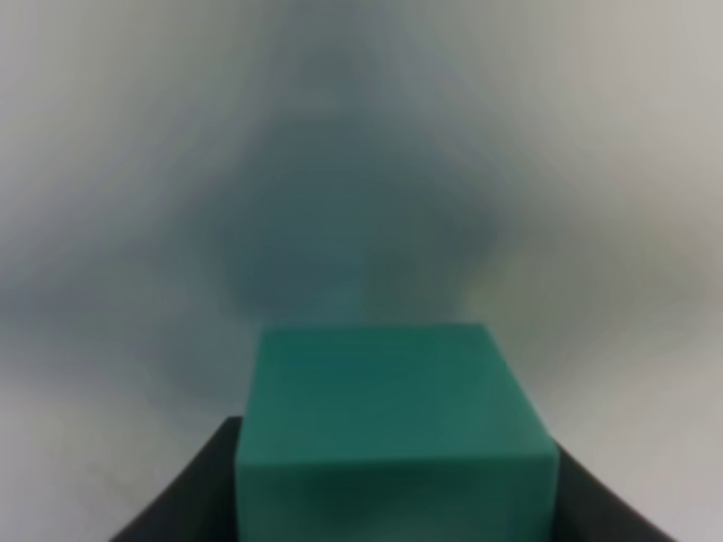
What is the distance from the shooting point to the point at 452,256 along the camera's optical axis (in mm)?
144

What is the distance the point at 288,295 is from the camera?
0.143 metres

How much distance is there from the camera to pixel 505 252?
0.474 ft

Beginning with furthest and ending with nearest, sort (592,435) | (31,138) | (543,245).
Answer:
(592,435) > (543,245) > (31,138)

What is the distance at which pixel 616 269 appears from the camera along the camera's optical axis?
149mm

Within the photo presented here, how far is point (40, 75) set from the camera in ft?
0.395

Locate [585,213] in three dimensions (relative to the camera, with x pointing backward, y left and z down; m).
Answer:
(-0.143, -0.045, -0.013)

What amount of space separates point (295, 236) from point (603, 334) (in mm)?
73

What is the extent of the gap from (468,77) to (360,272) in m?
0.044

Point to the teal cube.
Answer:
(390, 429)

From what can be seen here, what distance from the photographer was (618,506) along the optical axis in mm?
91

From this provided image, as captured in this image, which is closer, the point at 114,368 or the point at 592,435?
the point at 114,368

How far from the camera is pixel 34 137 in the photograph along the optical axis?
0.409 feet

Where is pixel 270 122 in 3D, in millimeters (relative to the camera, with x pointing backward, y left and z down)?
(-128, 18, -29)

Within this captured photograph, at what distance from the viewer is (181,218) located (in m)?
0.134

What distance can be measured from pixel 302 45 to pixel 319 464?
7.3 centimetres

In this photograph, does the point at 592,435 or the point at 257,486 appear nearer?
the point at 257,486

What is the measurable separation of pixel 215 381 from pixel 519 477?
0.245 feet
